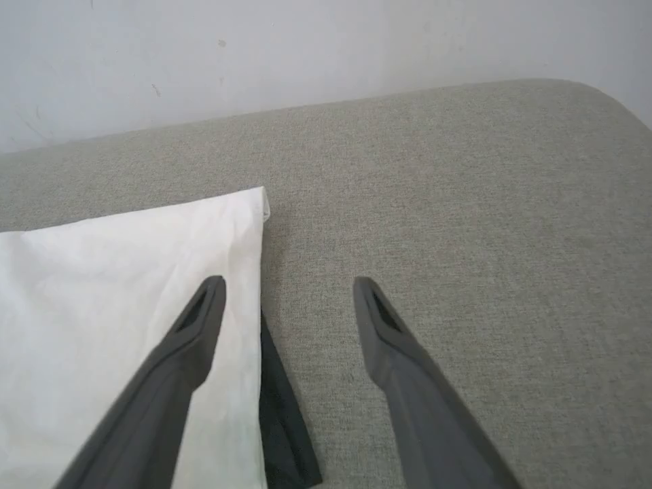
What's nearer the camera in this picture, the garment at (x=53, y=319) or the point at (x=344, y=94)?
garment at (x=53, y=319)
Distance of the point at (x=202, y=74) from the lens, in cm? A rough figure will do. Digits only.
47
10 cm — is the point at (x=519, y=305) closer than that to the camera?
nope
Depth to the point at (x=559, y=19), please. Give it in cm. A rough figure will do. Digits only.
43
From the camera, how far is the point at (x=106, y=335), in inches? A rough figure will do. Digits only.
8
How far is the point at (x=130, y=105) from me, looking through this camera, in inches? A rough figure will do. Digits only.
20
